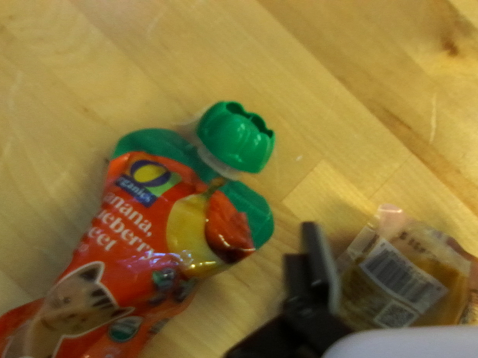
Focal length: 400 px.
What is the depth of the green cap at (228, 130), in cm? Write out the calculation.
Physical span ≈ 2.9 cm
Opposite edges: (203, 115), (269, 156)
Apparent span = √((269 - 203)² + (156 - 115)²) = 78 px
Depth = focal length × physical span / apparent span = 400 × 2.9 / 78 = 14.9 cm
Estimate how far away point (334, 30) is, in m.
0.175
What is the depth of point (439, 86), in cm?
17.6
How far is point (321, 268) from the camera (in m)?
0.120
